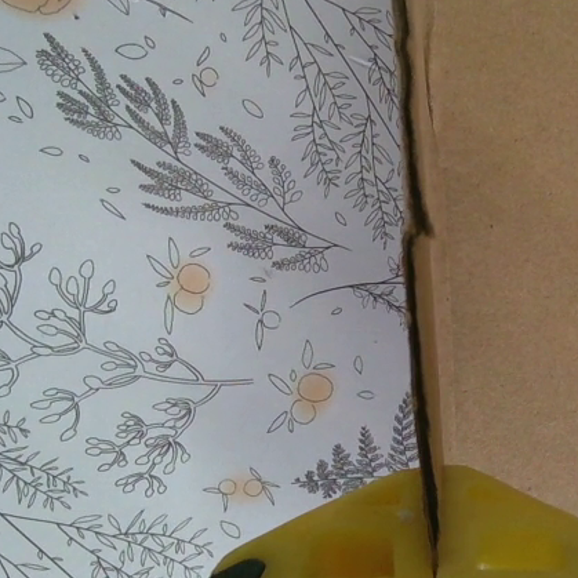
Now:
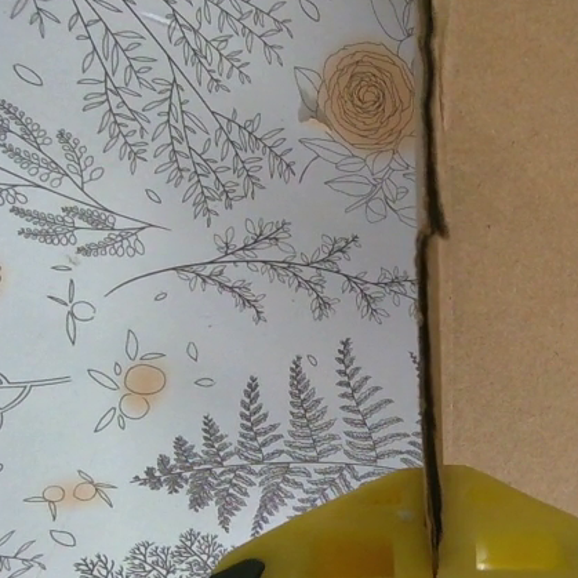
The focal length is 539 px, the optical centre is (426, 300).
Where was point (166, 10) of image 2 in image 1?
[369, 54]
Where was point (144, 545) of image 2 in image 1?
hidden
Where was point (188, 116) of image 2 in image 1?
[377, 148]
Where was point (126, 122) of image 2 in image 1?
[325, 151]
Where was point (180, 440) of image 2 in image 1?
[338, 448]
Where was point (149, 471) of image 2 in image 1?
[309, 474]
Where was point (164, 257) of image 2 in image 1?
[344, 275]
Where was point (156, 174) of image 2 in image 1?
[345, 199]
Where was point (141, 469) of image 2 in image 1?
[302, 472]
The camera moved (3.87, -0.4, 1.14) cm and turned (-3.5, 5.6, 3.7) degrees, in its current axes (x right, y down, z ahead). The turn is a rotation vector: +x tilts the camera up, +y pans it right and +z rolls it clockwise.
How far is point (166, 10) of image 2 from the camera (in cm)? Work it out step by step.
Same point in image 1: (369, 54)
Lens distortion: small
Corrected for the turn = (369, 54) rotated by (3.5, -5.6, -3.7) degrees = (295, 15)
Disparity in x = 295 − 166 = 129 px
Pixels from centre = 295 − 426 = -131 px
Depth = (focal length × move right − pixels from centre × move ahead) ÷ disparity = (539 × 3.87 − (-131) × 1.14) ÷ 129 = (2085.93 − (-149.34)) ÷ 129 = 2235.27 ÷ 129 = 17.3 cm
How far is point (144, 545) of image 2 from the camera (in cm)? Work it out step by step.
Same point in image 1: hidden, so can't triangulate
Depth ≈ 19.4 cm
